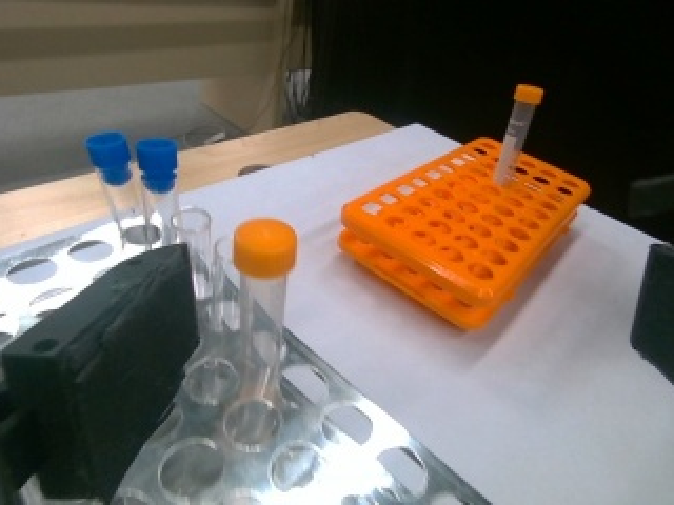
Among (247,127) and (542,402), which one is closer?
(542,402)

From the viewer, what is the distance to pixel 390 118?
4.770 feet

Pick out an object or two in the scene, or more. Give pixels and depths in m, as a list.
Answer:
- orange-capped tube (262,306): 0.161 m

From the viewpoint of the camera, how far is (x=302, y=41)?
1.772m

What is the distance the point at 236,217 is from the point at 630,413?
315 millimetres

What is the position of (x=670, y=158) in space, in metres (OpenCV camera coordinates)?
(0.682, -0.192, 0.885)

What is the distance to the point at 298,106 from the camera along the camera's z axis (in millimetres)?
1898

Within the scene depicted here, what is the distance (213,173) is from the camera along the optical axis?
0.469 metres

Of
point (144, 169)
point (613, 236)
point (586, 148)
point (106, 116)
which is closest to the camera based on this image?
point (144, 169)

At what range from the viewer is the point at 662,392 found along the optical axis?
0.293 m

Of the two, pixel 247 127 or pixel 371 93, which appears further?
pixel 247 127

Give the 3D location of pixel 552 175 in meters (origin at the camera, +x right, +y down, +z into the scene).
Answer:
(0.210, -0.075, 0.431)

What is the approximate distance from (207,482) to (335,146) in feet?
1.544

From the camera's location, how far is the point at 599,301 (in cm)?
36.2

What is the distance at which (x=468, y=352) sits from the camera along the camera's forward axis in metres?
0.298

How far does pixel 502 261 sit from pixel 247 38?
161.0cm

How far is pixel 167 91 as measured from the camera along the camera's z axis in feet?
7.575

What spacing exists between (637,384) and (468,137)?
1.057m
